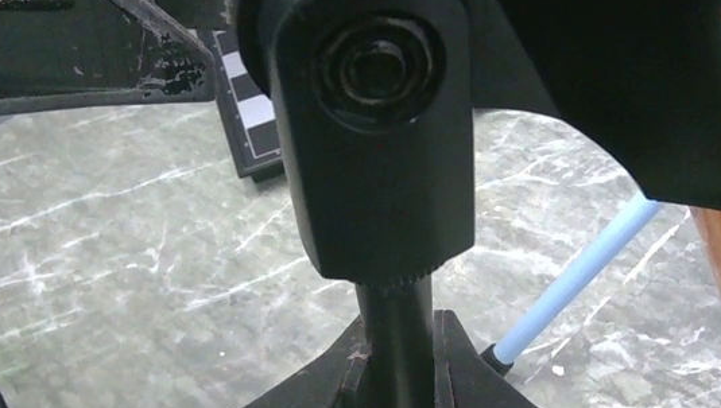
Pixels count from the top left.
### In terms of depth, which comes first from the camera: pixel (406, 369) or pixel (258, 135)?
From the camera's viewpoint, the closer of pixel (406, 369) and pixel (258, 135) is pixel (406, 369).

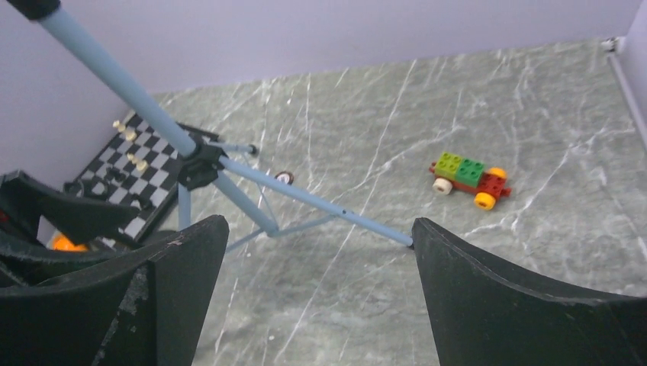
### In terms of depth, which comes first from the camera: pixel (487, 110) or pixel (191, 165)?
From the camera's viewpoint, the closer of pixel (487, 110) and pixel (191, 165) is pixel (191, 165).

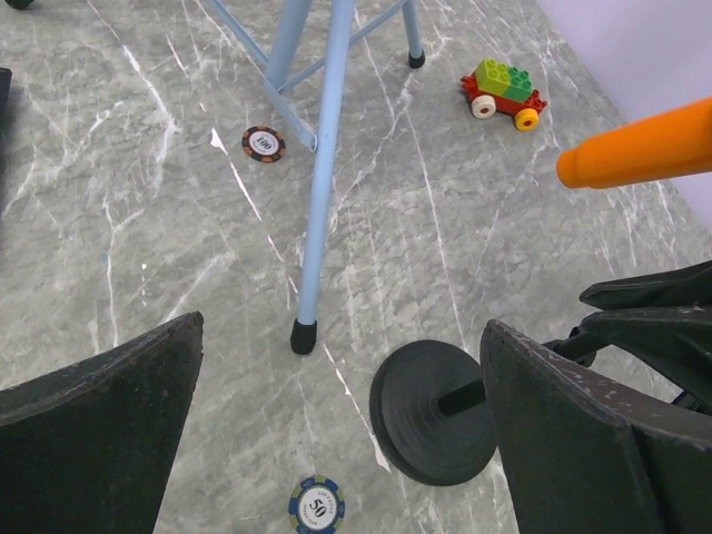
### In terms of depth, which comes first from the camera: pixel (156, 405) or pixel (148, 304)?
From the camera's viewpoint, the closer of pixel (156, 405) and pixel (148, 304) is pixel (156, 405).

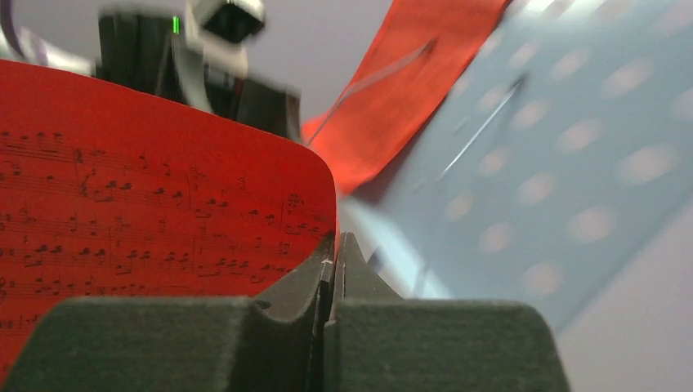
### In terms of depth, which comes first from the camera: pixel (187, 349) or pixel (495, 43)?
From the camera's viewpoint, the closer of pixel (187, 349) and pixel (495, 43) is pixel (187, 349).

